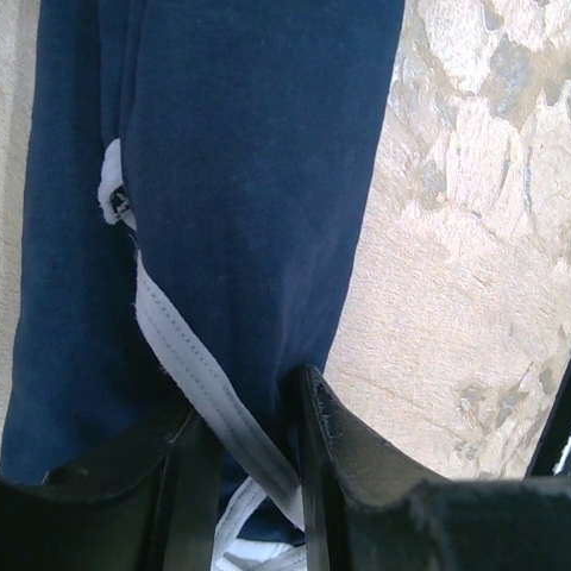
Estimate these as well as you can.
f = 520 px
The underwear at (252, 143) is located 2.7in from the end effector's fingertips.
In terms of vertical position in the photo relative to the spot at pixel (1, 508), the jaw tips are further up.
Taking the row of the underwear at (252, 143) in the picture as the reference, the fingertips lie below it.
